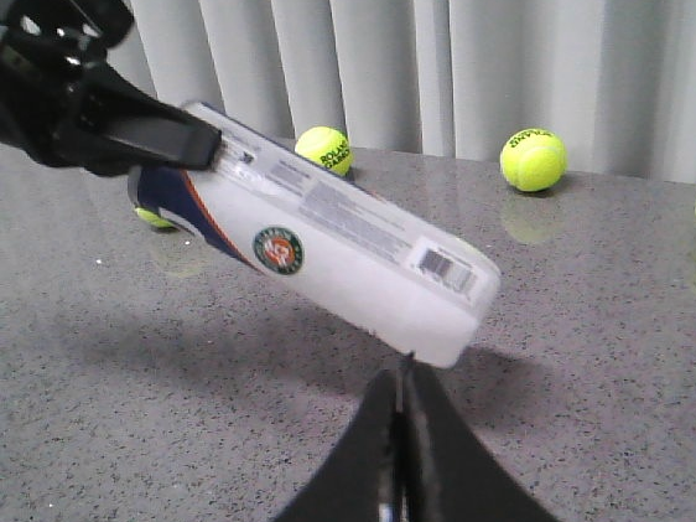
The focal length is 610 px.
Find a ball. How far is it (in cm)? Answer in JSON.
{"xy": [535, 154], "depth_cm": 63.8}
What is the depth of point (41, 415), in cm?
43.0
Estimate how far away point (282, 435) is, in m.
0.39
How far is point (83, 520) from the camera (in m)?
0.35
